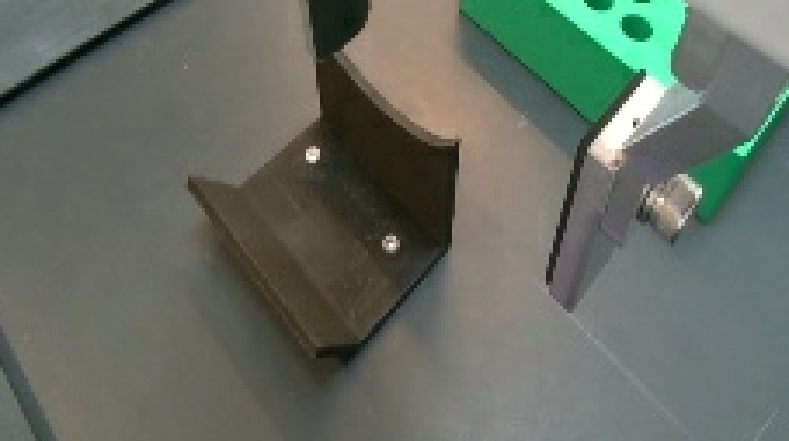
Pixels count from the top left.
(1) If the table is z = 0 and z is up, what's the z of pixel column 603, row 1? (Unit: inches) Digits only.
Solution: 1.6
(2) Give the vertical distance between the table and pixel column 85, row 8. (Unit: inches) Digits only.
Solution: 0.7
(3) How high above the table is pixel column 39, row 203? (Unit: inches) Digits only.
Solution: 0.0
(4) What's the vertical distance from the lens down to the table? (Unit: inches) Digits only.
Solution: 11.2
